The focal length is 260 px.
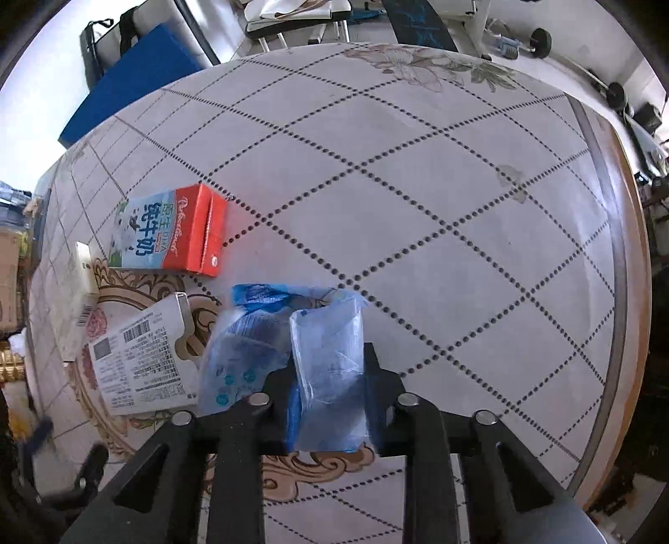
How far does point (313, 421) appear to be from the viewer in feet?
0.307

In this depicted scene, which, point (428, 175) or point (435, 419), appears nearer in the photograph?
point (435, 419)

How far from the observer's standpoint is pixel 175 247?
0.134 metres

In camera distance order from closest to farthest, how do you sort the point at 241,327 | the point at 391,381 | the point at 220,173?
the point at 391,381 < the point at 241,327 < the point at 220,173

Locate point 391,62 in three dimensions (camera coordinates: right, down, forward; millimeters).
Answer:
(46, -170, 144)

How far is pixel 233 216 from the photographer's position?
150mm

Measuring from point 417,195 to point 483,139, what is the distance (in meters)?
0.068

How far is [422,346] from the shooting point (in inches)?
4.94

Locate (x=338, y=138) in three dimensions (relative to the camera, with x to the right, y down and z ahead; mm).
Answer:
(4, -89, 143)

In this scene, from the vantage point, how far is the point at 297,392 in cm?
9.0

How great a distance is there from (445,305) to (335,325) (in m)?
0.062

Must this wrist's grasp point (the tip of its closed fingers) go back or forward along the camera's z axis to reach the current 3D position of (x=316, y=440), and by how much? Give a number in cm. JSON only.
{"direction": "back", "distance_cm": 3.6}

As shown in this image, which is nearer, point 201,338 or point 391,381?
point 391,381

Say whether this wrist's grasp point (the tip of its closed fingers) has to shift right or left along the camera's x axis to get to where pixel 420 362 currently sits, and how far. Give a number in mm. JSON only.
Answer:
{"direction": "right", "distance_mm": 44}

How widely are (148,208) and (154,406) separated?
14.5cm

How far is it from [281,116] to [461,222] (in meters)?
0.136

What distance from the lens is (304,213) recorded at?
0.464 ft

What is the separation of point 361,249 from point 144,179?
196 millimetres

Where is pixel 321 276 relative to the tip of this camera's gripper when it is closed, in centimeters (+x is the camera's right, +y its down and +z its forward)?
(-0.7, -4.0, 0.7)

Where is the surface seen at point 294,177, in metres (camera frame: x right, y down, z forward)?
(-0.022, -0.063, 0.145)

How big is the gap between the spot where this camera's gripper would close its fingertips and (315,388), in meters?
0.035

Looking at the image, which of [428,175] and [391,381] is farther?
[428,175]

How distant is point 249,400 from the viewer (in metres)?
0.075

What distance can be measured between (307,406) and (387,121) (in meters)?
0.164

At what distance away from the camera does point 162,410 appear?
0.146 meters

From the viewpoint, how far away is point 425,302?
127 mm

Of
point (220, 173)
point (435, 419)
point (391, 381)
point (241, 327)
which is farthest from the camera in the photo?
point (220, 173)
